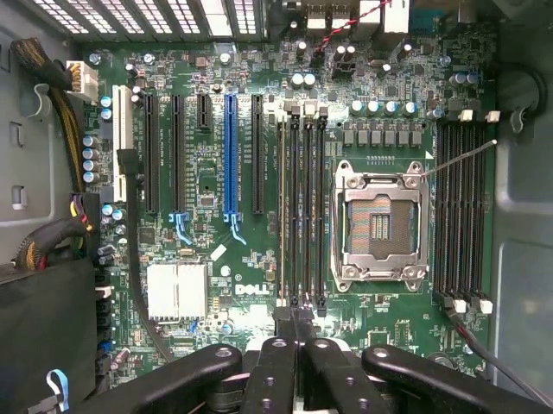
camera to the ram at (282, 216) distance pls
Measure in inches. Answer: 10.5 inches.
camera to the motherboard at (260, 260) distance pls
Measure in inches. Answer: 10.6 inches.
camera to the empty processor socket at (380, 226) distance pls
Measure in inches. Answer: 10.5 inches.
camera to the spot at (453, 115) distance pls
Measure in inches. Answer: 9.7 inches.
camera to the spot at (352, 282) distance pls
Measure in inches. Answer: 10.6 inches.
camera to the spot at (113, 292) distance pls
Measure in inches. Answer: 10.6 inches.
